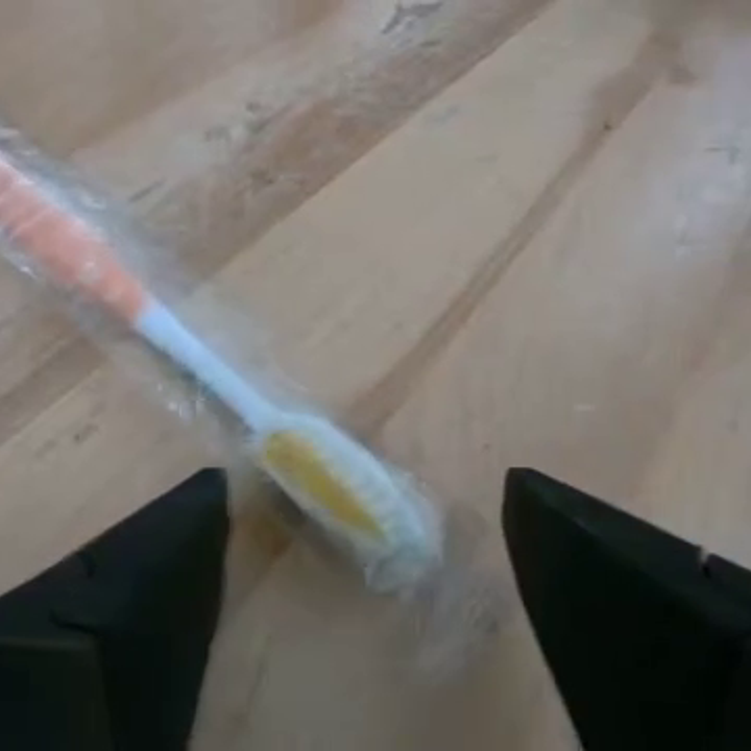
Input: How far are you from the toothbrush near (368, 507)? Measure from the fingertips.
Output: 1.2 cm away.
